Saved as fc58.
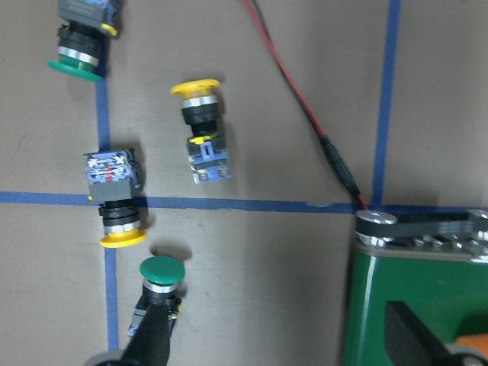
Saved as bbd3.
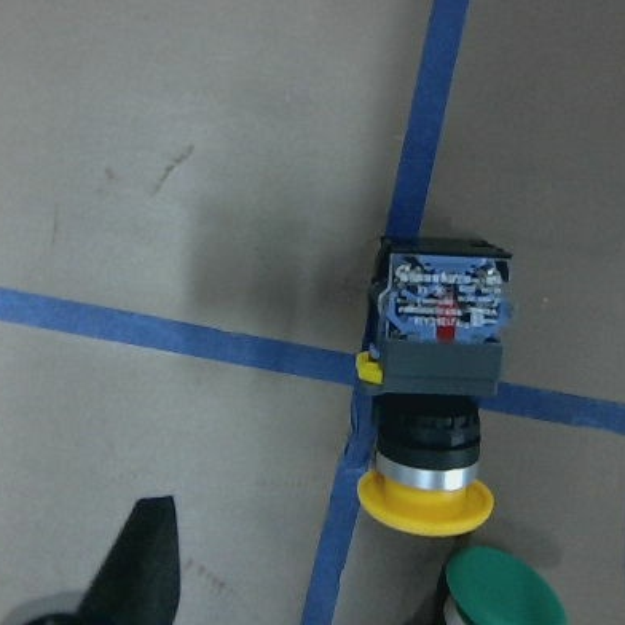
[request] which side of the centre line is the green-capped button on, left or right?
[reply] Right.
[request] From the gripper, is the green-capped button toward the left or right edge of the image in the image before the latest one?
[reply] Left.
